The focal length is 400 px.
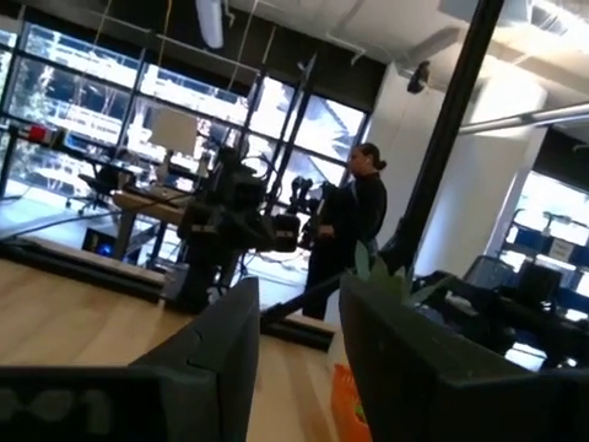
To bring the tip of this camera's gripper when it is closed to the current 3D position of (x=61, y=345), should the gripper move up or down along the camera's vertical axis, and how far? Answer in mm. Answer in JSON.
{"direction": "down", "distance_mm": 139}

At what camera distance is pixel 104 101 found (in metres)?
4.209

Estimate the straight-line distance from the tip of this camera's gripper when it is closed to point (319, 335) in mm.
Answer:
739

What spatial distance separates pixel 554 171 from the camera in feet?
14.841

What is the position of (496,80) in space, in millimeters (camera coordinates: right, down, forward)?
(2068, -1444, 4223)

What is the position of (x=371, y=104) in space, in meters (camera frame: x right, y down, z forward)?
(0.870, -1.327, 4.632)

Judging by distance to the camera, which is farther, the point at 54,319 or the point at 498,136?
the point at 498,136

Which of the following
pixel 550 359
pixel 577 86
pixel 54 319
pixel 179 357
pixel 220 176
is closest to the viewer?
pixel 179 357

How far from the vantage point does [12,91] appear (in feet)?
13.410

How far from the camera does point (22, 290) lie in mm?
589

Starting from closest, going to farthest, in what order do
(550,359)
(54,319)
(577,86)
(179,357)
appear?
(179,357), (54,319), (550,359), (577,86)

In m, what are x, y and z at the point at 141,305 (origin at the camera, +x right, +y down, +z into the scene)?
(-0.276, 0.152, 0.697)

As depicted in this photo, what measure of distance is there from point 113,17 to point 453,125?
458.7cm

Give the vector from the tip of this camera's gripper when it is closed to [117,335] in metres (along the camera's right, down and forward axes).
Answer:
(-0.261, 0.147, 0.449)

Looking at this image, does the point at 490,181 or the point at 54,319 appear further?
the point at 490,181

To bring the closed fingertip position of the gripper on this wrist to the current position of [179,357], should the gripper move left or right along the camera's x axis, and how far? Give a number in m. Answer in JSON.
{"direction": "left", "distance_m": 0.021}

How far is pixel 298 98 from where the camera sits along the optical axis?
4.392 metres

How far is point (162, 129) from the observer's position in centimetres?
235.3

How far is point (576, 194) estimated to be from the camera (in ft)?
14.865

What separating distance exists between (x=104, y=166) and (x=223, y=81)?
5.210 feet

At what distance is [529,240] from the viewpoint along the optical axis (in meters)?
4.362

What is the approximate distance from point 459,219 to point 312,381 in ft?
13.576

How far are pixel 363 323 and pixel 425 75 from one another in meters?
4.704

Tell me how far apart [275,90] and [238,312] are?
4521mm

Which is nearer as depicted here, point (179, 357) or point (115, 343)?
point (179, 357)

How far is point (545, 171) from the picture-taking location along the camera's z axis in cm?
451.6

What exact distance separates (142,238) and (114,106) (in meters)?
2.213
